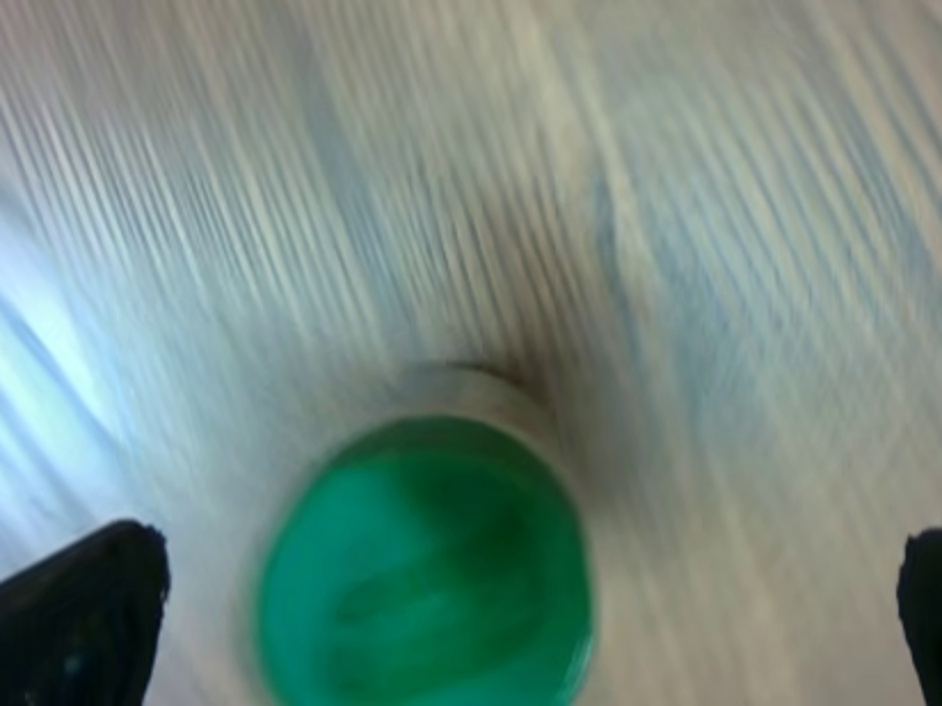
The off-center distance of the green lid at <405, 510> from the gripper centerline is 2.7 centimetres left.
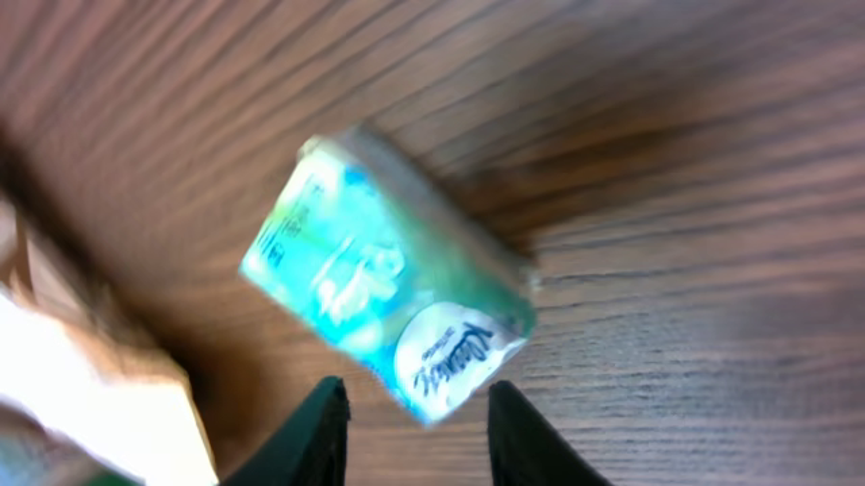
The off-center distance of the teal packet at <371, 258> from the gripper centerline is 1.3 centimetres left.
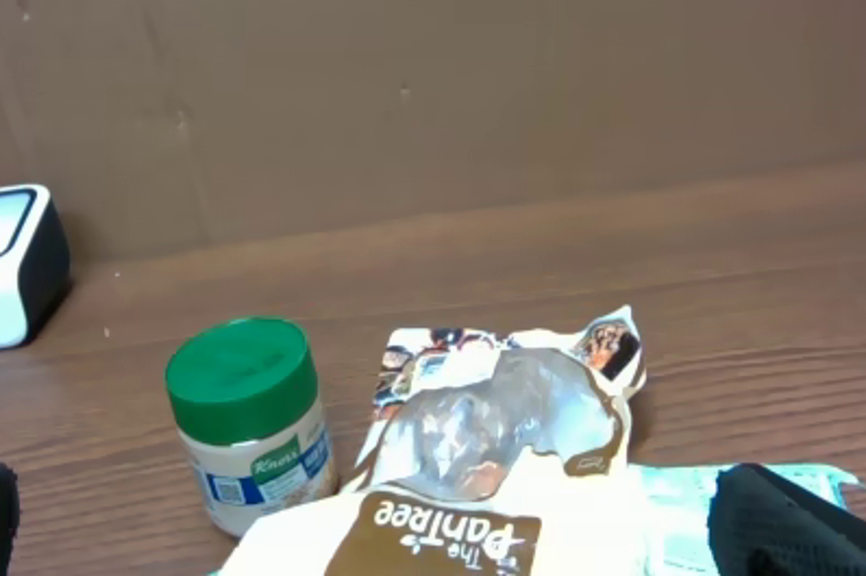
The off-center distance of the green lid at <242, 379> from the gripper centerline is 5.9 centimetres left.
